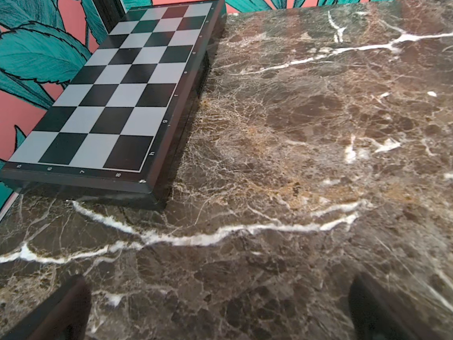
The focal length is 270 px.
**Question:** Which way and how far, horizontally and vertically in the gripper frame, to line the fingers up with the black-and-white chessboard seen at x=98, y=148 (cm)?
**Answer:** 9.8 left, 2.1 down

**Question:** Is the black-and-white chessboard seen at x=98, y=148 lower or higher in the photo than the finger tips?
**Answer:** higher

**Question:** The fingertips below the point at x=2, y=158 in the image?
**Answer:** yes

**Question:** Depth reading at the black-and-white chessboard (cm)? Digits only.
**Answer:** 22.1

